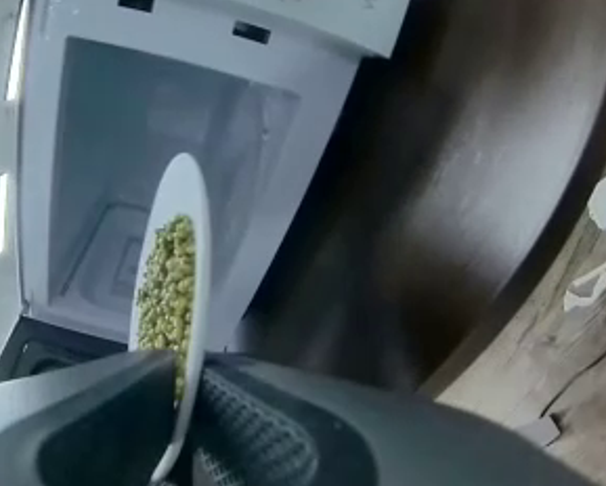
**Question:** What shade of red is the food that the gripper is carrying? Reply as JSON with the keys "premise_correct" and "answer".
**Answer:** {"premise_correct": false, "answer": "The food isn't red; it is yellowish green."}

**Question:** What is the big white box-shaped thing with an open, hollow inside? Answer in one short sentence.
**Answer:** It looks like a microwave oven with its door open.

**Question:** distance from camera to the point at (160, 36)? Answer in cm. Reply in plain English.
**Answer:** Depth: 16.2cm.

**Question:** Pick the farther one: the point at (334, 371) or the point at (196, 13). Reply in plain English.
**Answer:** My answer is the point at (334, 371).

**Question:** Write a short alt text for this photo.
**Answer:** Gripper holding food by an open appliance

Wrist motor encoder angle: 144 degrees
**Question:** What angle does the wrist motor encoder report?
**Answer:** 144 degrees

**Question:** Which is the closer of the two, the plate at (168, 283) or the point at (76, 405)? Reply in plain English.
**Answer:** The point at (76, 405) is the nearer one.

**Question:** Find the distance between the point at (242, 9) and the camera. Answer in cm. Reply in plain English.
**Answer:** The depth is 15.8cm.

